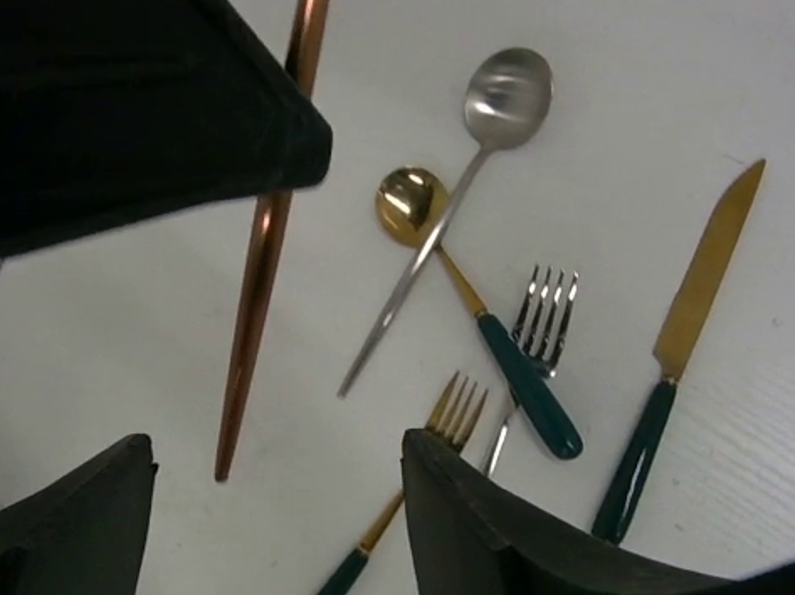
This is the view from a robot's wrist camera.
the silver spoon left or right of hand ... right
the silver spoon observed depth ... 0.349 m
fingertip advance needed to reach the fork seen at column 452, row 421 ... 0.117 m
